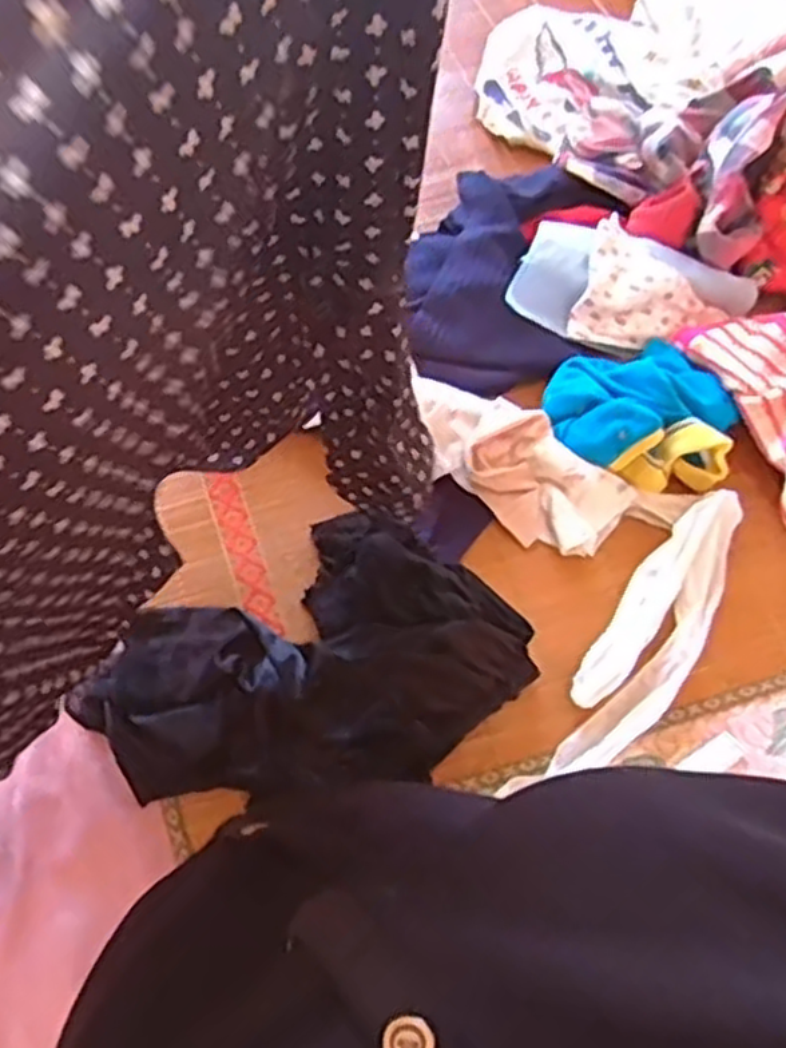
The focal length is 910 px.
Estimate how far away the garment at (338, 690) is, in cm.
76.8
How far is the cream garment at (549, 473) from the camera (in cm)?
83.3
